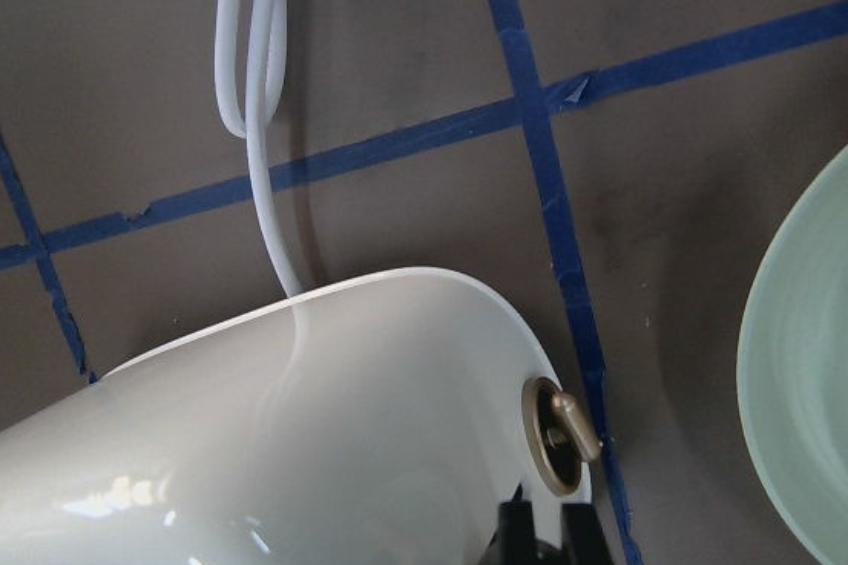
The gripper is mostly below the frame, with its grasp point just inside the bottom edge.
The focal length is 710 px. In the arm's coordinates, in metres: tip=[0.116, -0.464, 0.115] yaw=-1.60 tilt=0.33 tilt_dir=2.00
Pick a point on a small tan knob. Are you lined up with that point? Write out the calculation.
Small tan knob: pixel (554, 436)
Going straight down, the gripper lands at: (615, 374)
Error right in the picture ≈ -0.013 m
Error up in the picture ≈ -0.004 m
Picture right, in the arm's axes = (cos(yaw), sin(yaw)) = (cos(-1.60), sin(-1.60)) = (-0.029, -1.000)
Picture up, in the arm's axes = (-sin(yaw), cos(yaw)) = (1.000, -0.029)
Move = error right × picture right + error up × picture up = -0.013 × (-0.029, -1.000) + (-0.004) × (1.000, -0.029) = (-0.004, 0.013) m
Goal = tip + move = (0.116, -0.464) + (-0.004, 0.013) = (0.112, -0.451) m
Distance to move = √((-0.004)² + 0.013²) = 0.014 m
Lined up (within 0.02 m)? 0.014 < 0.02, so yes
